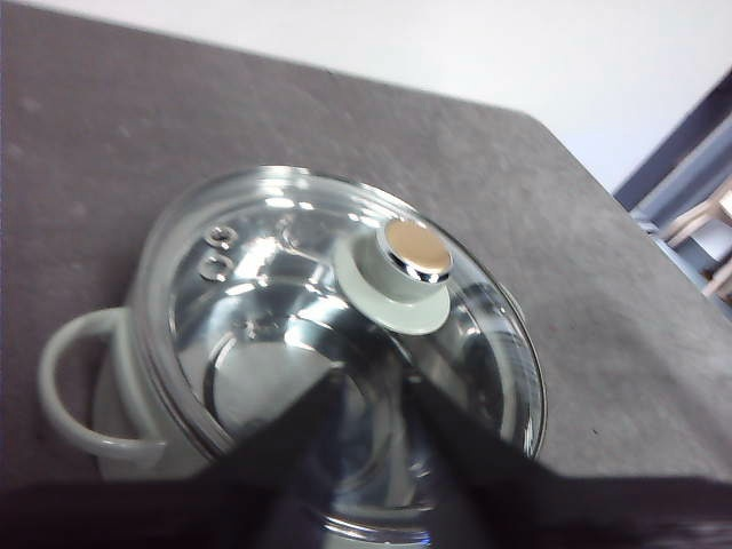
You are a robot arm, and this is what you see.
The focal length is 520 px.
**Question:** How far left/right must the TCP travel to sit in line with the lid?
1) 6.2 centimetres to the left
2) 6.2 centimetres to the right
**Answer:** 1) 6.2 centimetres to the left

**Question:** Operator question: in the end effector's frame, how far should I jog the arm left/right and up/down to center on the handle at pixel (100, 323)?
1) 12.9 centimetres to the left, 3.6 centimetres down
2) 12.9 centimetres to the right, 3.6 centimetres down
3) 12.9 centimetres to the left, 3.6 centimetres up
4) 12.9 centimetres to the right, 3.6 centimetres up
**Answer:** 1) 12.9 centimetres to the left, 3.6 centimetres down

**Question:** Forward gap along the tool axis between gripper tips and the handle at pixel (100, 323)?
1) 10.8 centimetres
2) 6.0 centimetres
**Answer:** 1) 10.8 centimetres

